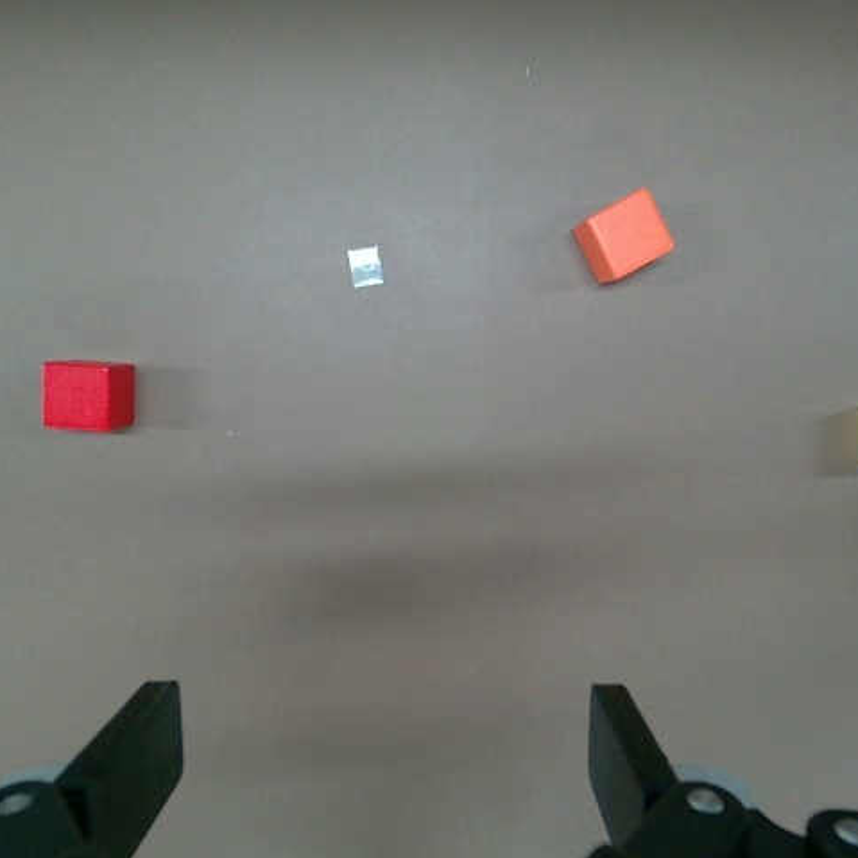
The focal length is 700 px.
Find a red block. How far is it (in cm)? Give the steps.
Pixel: (624, 237)
Endpoints: (587, 257), (661, 217)
Apparent span = √((661 - 587)² + (257 - 217)²) = 84 px
Actual span ≈ 5.8 cm
Depth = focal length × actual span / apparent span = 700 × 5.8 / 84 = 48.3 cm
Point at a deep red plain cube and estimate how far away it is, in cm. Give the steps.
Pixel: (90, 394)
Endpoints: (89, 362), (89, 430)
Apparent span = 430 - 362 = 68 px
Actual span ≈ 5.0 cm
Depth = focal length × actual span / apparent span = 700 × 5.0 / 68 = 51.5 cm
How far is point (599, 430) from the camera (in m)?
0.56
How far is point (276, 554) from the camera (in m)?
0.57
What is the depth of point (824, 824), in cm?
9.8
